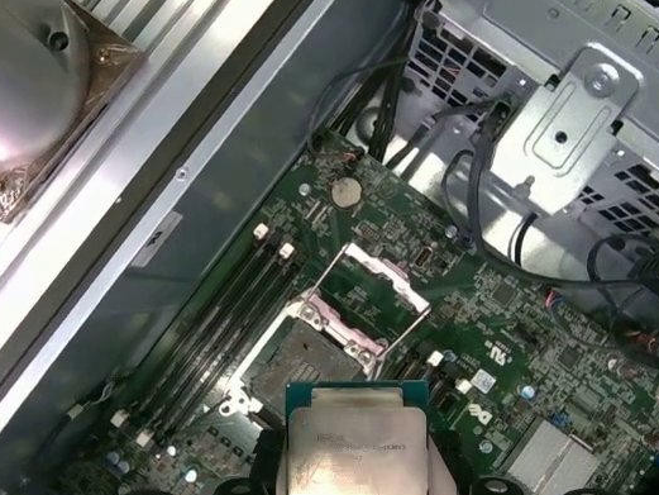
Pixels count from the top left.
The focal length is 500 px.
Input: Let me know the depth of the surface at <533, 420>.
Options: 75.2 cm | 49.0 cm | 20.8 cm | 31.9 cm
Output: 31.9 cm
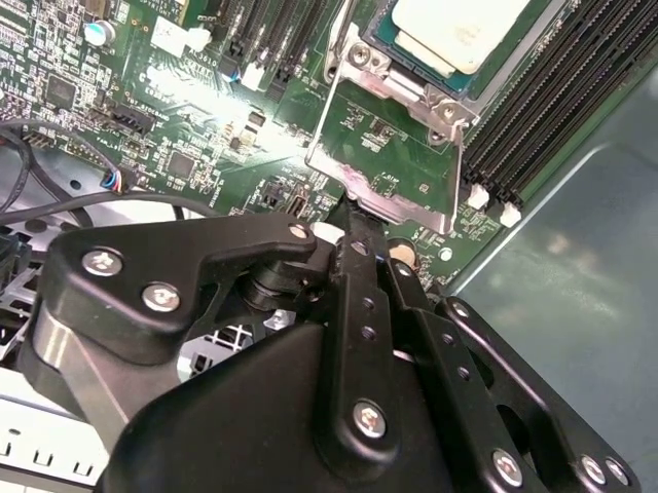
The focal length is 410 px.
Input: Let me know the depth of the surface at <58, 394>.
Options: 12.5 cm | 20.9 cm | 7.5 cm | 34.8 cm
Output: 7.5 cm
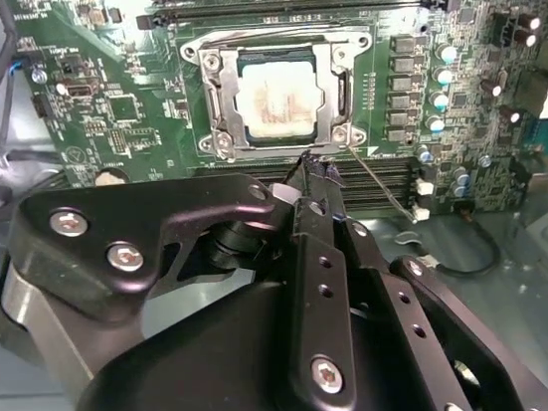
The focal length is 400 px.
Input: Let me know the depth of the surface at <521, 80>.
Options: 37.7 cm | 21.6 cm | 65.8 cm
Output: 21.6 cm
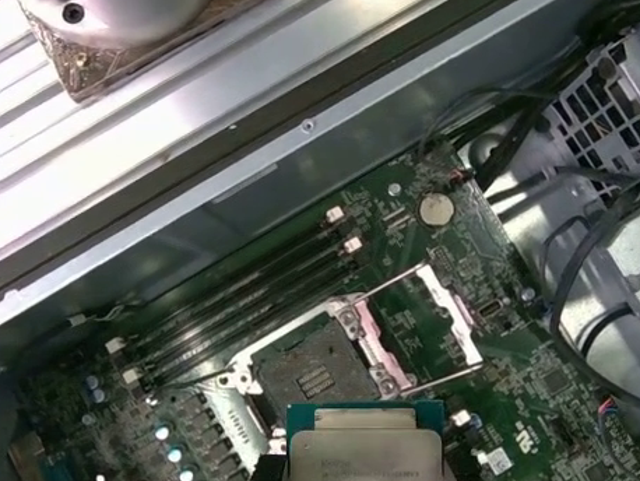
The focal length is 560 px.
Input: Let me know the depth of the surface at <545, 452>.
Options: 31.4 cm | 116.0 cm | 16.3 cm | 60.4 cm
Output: 31.4 cm
